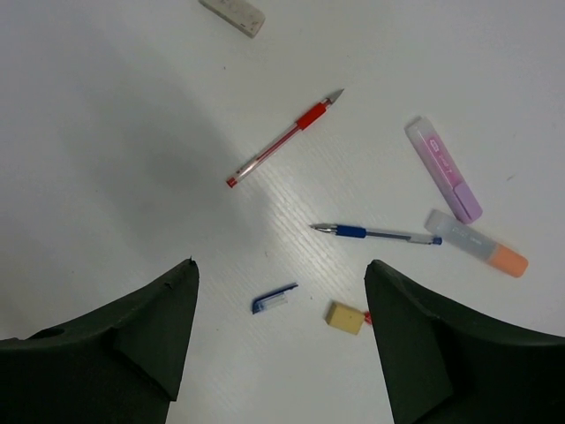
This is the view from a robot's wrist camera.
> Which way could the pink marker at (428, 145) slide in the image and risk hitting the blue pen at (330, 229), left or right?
left
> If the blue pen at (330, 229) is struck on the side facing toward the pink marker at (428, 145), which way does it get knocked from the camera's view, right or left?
left
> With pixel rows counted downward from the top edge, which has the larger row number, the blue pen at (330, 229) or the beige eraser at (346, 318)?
the beige eraser
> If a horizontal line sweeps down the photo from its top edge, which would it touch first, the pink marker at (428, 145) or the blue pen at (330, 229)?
the pink marker
